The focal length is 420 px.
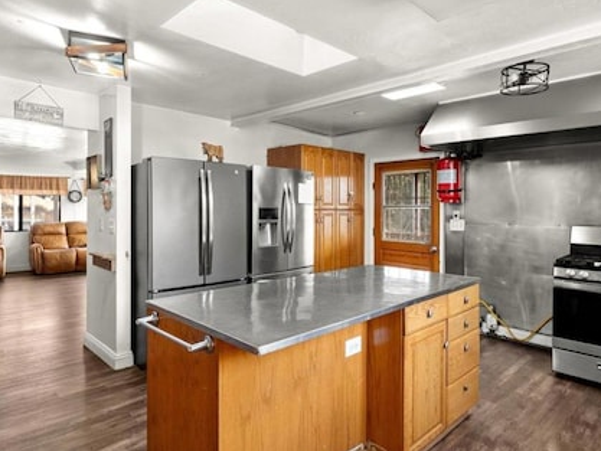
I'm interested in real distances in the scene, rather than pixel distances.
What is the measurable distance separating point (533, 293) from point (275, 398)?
11.1ft

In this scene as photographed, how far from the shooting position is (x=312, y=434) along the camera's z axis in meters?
1.97

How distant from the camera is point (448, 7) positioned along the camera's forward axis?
6.12 feet

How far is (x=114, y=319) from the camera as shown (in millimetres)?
3660

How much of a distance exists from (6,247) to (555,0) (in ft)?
33.7

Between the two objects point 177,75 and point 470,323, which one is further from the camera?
point 177,75

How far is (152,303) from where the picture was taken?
1.93 meters

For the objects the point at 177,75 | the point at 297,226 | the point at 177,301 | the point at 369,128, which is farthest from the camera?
the point at 369,128

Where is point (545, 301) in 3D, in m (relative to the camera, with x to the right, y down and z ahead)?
(2.39, 0.74, 4.10)

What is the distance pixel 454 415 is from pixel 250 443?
1402 mm

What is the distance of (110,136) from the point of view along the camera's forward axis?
12.0 feet

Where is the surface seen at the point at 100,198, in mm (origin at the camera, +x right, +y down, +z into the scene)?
(-1897, -264, 3921)

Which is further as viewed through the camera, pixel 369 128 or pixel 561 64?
pixel 369 128

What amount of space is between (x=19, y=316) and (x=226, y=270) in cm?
336

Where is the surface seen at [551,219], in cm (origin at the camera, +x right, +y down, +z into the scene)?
(242, -6, 403)

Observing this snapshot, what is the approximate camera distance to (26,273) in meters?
8.91

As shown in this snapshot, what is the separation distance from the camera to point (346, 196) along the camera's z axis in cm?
533

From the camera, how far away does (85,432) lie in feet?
8.46

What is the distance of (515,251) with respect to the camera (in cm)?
429

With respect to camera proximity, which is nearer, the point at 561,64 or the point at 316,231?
the point at 561,64

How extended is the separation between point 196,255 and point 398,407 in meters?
2.19

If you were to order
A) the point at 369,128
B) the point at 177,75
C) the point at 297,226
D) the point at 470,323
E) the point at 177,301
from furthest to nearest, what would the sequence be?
1. the point at 369,128
2. the point at 297,226
3. the point at 177,75
4. the point at 470,323
5. the point at 177,301

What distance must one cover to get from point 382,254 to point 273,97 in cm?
261
